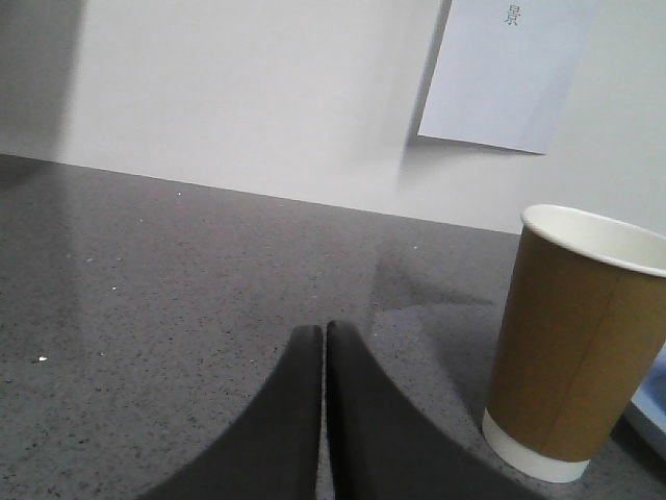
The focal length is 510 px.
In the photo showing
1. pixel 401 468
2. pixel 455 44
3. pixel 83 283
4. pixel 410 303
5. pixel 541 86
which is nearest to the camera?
pixel 401 468

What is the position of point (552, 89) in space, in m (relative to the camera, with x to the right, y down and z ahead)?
(0.291, -0.170, 0.641)

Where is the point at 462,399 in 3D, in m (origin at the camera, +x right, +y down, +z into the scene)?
(0.089, 0.107, 0.316)

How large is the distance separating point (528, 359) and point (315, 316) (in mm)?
161

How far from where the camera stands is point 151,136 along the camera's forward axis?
2.119ft

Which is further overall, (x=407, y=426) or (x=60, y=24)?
(x=60, y=24)

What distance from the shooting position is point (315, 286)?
0.425 metres

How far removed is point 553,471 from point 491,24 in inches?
19.02

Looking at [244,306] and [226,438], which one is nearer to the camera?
[226,438]

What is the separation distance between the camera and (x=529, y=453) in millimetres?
268

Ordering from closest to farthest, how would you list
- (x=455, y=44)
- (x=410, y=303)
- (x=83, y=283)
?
(x=83, y=283), (x=410, y=303), (x=455, y=44)

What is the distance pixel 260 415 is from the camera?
79 millimetres

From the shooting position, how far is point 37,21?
23.46 inches

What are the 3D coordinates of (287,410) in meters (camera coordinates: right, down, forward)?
(-0.005, 0.029, 0.080)

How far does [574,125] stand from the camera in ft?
2.186

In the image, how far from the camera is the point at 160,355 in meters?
0.306

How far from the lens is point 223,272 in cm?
42.2

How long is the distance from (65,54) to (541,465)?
0.627 meters

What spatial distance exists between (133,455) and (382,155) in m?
0.502

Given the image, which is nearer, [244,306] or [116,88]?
[244,306]

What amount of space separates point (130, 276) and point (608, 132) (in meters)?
0.613

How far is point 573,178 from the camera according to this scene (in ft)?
2.274

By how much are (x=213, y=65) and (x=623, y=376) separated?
1.760 feet
